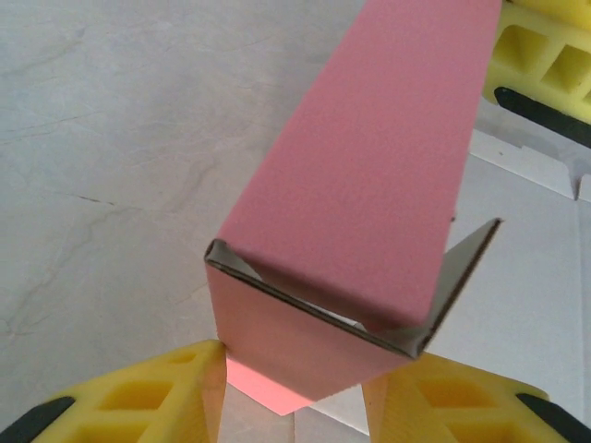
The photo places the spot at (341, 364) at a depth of 6.4 cm.
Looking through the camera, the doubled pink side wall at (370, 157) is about 5.9 cm away.
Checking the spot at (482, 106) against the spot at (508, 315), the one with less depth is the spot at (508, 315).
